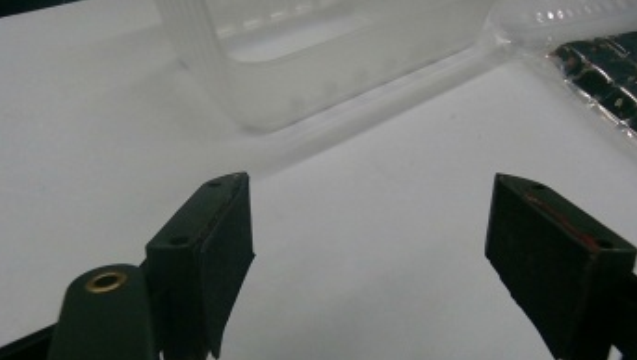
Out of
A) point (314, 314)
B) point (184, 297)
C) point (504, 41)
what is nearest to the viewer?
point (184, 297)

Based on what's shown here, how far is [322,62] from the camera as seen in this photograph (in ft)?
0.76

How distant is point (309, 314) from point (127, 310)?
11.8cm

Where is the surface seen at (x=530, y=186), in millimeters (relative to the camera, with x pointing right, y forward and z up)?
(49, 91, -2)

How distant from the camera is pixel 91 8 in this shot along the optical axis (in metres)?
0.37

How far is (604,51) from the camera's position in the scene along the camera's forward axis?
0.939 feet

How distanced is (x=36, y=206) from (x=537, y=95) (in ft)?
1.04

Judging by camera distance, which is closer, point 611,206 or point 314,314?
point 314,314

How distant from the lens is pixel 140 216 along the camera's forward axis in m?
0.21

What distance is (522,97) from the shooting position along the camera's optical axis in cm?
27.3

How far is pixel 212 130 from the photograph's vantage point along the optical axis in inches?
9.97

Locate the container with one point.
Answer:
[311, 39]

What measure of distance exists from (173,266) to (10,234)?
0.605 feet

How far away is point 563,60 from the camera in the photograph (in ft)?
0.98

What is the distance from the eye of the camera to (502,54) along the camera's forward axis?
1.024 ft

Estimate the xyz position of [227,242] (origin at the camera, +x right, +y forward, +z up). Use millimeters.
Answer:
(-19, 85, -13)

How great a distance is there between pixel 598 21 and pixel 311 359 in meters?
0.37

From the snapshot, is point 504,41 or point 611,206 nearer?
point 611,206
